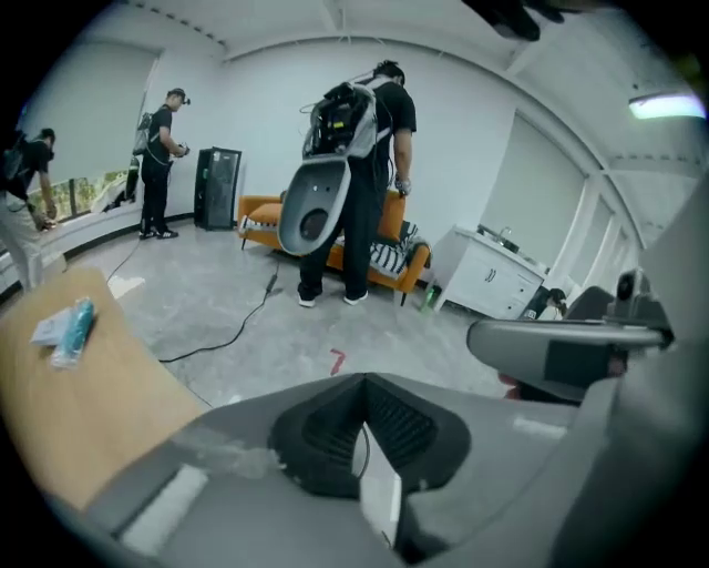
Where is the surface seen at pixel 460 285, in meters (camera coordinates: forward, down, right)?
(1.337, -0.048, 0.878)

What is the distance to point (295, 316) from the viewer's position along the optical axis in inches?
36.90

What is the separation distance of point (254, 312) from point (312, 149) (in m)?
0.91

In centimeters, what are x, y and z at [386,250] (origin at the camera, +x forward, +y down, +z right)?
(130.3, -32.7, 20.9)

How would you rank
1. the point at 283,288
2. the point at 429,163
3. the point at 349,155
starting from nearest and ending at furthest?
the point at 349,155
the point at 283,288
the point at 429,163

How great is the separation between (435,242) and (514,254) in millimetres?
763

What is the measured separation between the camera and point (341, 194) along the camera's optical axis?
59.1cm

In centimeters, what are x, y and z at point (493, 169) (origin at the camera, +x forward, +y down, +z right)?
(117.9, -121.9, 133.3)

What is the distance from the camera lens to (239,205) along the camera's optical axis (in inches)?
46.24

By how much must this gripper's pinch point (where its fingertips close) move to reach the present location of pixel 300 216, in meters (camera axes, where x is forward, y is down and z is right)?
(0.619, -0.405, -0.288)

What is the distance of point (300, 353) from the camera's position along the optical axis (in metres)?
0.74

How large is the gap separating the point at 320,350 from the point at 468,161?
2.03 meters

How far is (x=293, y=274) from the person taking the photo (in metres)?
1.32

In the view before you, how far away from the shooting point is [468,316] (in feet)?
5.19

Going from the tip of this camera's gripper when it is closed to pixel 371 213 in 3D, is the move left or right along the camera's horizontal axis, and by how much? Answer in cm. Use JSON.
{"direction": "right", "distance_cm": 5.5}

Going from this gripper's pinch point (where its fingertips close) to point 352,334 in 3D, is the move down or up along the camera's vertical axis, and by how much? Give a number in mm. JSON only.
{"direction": "down", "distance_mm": 199}

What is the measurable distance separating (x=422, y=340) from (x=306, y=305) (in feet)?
2.65

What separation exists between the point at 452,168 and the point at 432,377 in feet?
5.90

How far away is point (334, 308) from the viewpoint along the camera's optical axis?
1.10m

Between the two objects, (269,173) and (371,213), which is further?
(269,173)

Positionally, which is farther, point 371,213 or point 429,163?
point 429,163

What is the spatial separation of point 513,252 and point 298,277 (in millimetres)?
2387

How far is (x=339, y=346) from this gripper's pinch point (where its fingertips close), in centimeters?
78.8

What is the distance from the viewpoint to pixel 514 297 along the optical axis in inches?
49.54

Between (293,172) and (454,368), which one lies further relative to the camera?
(293,172)

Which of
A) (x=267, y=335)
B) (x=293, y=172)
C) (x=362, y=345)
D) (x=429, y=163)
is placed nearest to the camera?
(x=267, y=335)

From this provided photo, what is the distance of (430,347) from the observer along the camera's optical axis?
1.03 meters
